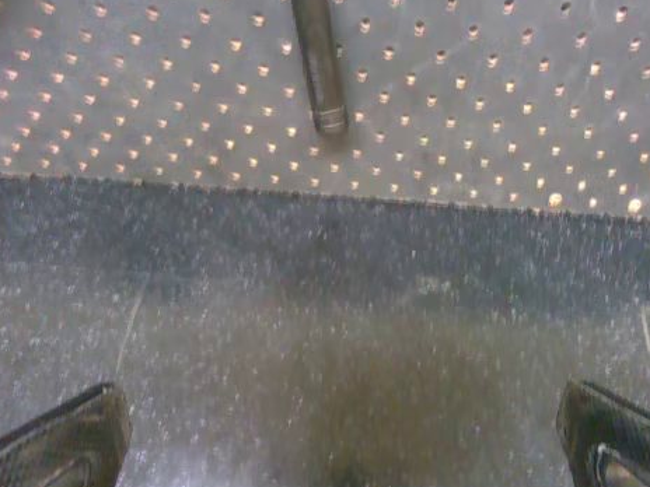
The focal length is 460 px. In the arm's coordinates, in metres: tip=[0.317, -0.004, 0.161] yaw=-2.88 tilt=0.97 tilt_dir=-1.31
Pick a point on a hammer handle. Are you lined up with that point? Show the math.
Hammer handle: at (317, 63)
Going straight down, the gripper lands at: (343, 444)
Error right in the image ≈ -0.018 m
Error up in the image ≈ 0.167 m
Image right, in the arm's axes = (cos(yaw), sin(yaw)) = (cos(-2.88), sin(-2.88)) = (-0.966, -0.259)
Image up, in the arm's axes = (-sin(yaw), cos(yaw)) = (0.259, -0.966)
Move = error right · image right + error up · image up = -0.018 · (-0.966, -0.259) + 0.167 · (0.259, -0.966) = (0.061, -0.157) m
New position = tip + move = (0.317, -0.004) + (0.061, -0.157) = (0.378, -0.161) m
Distance to move = √(0.061² + (-0.157)²) = 0.168 m
Lined up (within 0.02 m)? 0.168 ≥ 0.02, so no
